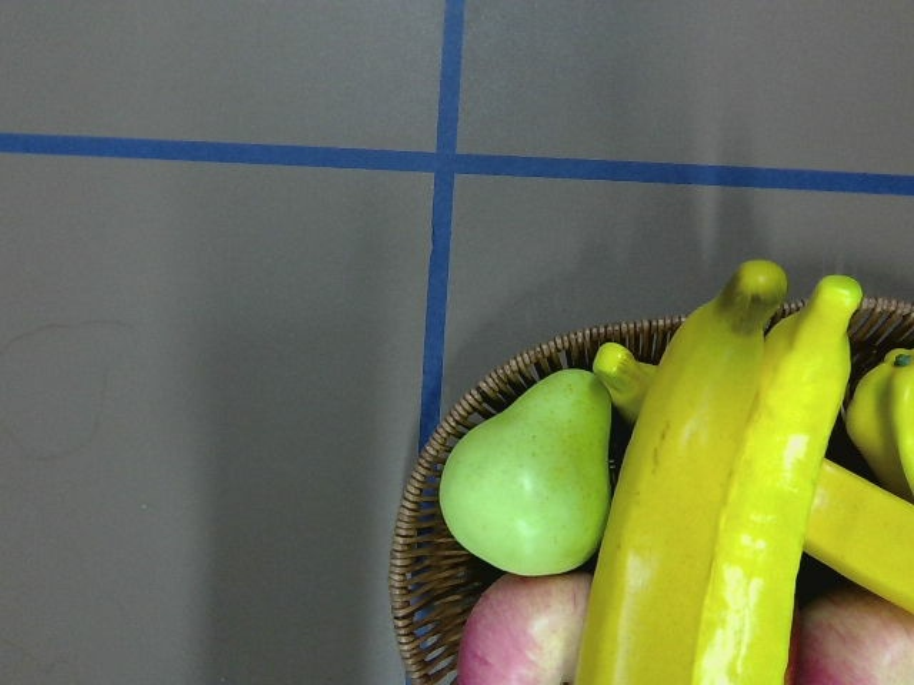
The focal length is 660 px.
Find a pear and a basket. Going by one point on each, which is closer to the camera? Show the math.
Pear: pixel (526, 471), depth ≈ 25.4 cm
Basket: pixel (429, 571), depth ≈ 30.7 cm
Depths: 25.4 < 30.7
Closer: pear
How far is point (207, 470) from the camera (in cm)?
33.7
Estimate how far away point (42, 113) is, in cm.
33.7
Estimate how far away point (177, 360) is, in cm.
33.7
